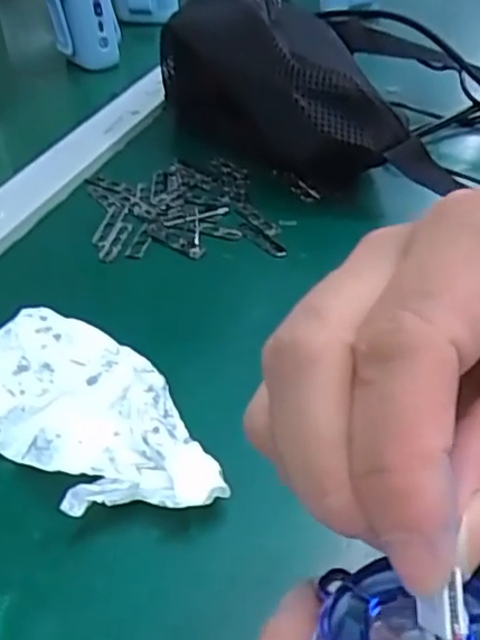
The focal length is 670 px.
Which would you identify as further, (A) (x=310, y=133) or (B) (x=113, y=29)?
(B) (x=113, y=29)

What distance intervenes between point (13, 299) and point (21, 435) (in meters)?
0.12

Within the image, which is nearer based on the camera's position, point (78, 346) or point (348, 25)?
point (78, 346)

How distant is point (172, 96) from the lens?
21.63 inches

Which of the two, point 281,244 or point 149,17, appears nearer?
point 281,244

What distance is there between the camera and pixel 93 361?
1.027 ft

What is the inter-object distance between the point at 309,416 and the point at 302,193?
34.5 centimetres

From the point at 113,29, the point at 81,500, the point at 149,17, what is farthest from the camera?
the point at 149,17

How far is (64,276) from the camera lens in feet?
1.27

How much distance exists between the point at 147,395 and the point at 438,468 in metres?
0.19

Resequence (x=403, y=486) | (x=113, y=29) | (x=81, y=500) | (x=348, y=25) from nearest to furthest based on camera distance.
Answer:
(x=403, y=486), (x=81, y=500), (x=348, y=25), (x=113, y=29)

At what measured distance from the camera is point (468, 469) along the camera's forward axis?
12.7 cm

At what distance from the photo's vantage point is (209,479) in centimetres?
24.5

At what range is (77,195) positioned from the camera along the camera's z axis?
461 millimetres

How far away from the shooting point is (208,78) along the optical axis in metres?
0.49

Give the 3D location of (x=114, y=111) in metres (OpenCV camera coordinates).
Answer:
(-0.098, -0.162, 0.560)

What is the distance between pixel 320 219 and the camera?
1.364ft

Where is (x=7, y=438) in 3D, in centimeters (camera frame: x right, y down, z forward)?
(-9.5, 4.9, 27.4)

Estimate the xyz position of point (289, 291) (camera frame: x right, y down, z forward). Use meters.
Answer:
(0.028, -0.015, 0.378)

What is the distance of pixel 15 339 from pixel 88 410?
0.188ft

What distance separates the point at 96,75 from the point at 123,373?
47.7cm

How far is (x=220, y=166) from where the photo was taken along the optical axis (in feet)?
1.59

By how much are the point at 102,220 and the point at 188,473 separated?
22.7 cm
